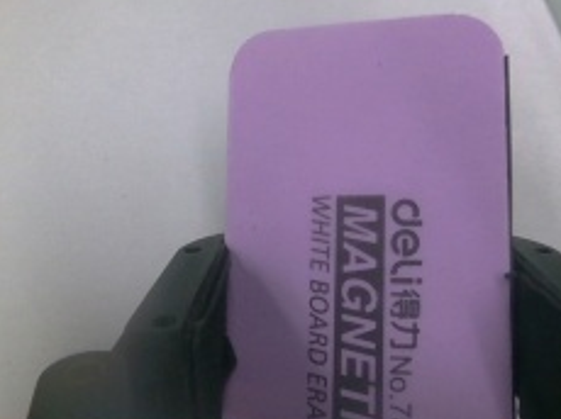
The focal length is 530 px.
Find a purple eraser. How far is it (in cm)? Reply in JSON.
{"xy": [369, 393], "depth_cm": 7.7}
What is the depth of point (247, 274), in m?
0.083
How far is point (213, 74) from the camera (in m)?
0.158
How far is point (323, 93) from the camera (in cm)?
8.5
